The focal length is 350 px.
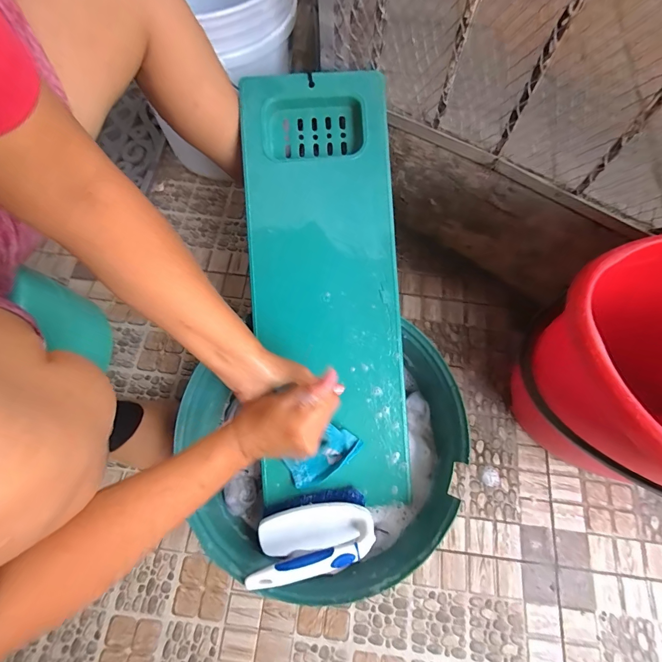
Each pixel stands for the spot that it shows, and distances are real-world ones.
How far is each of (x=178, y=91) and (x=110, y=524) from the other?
0.455 m

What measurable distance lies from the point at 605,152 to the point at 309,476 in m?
0.524

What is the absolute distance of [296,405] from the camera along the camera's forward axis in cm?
31.5

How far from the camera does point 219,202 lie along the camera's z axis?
28.62 inches

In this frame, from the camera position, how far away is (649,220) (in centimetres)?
43.2

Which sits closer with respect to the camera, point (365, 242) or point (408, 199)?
point (365, 242)

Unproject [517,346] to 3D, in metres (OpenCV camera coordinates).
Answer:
(0.312, 0.026, 0.593)

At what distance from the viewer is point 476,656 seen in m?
0.460

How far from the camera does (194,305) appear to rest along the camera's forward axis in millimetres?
313

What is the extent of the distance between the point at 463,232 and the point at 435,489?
421mm

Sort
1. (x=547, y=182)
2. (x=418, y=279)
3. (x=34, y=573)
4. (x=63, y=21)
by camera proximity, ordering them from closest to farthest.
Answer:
(x=34, y=573), (x=63, y=21), (x=547, y=182), (x=418, y=279)

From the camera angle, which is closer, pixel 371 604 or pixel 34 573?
pixel 34 573

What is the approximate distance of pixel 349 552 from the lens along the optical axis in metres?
0.392

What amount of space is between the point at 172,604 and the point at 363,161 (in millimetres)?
656

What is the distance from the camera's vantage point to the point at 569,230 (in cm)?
49.6

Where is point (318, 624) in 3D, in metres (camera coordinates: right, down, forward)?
(-0.017, 0.393, 0.473)

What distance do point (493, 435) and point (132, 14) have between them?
69.5 centimetres

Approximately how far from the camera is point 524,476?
537 mm

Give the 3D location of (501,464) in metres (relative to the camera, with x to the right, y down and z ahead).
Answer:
(0.263, 0.205, 0.543)

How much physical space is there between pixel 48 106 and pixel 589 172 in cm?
53.6

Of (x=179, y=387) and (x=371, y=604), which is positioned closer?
(x=371, y=604)

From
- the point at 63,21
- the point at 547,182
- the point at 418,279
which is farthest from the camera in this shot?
the point at 418,279

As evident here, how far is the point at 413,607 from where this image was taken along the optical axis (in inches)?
18.87
